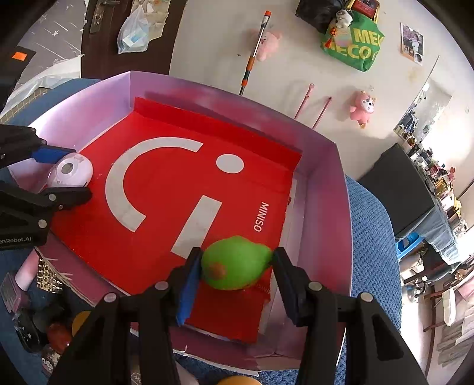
Input: How wide is the green toy from the gripper's point of view?
Output: Maybe 1.4 inches.
Input: how far away is the green toy from the camera in this shot
Output: 3.6 inches.
